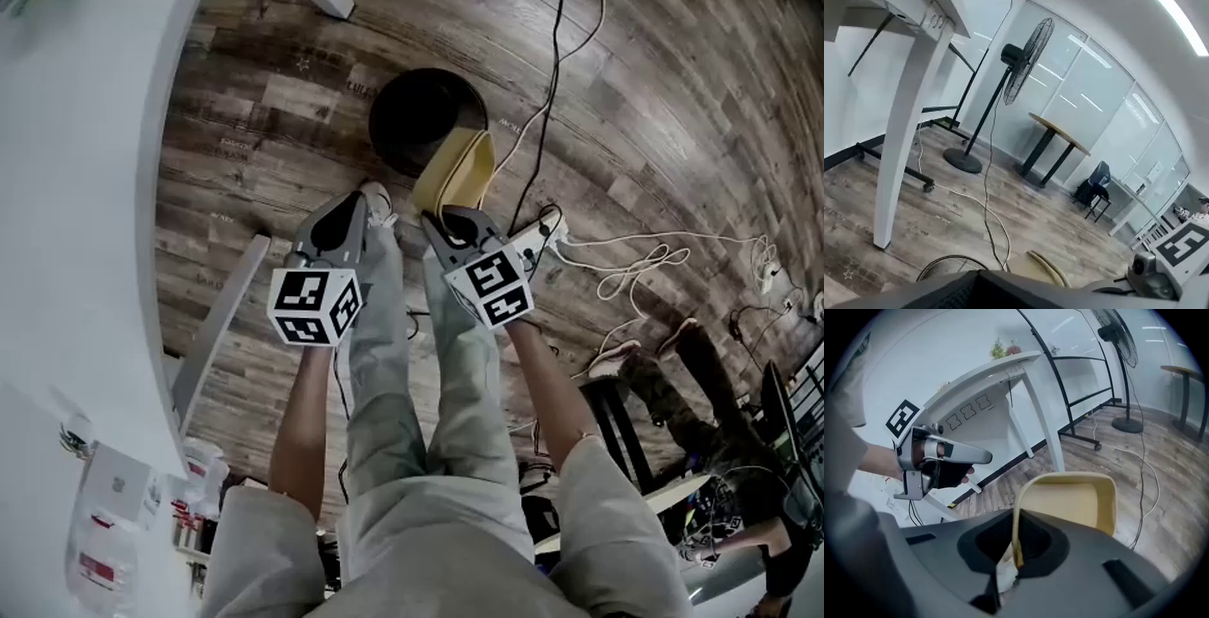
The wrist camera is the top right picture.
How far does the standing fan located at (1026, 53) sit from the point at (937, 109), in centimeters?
82 cm
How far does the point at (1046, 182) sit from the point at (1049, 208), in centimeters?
94 cm
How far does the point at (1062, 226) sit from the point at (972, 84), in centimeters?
240 cm
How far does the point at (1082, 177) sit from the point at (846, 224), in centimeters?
345 cm
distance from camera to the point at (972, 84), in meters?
2.48 m
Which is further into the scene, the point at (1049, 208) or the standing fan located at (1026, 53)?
the point at (1049, 208)
